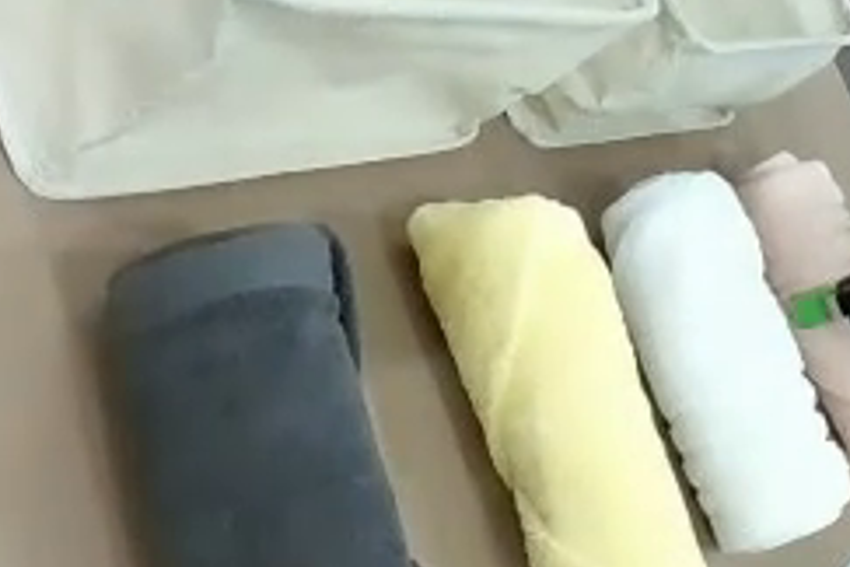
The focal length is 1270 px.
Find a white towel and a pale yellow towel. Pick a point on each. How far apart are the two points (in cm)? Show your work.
White towel: pixel (711, 337), depth ~ 66.3 cm
Pale yellow towel: pixel (519, 285), depth ~ 54.6 cm
Gap in the image plane ~ 10.2 cm
Depth gap = 66.3 - 54.6 = 11.7 cm
Distance = sqrt(gap in the image plane**2 + depth gap**2) = sqrt(10.2**2 + 11.7**2) = 15.5 cm
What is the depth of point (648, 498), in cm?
54.1
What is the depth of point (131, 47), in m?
0.402
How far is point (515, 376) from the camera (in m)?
0.544
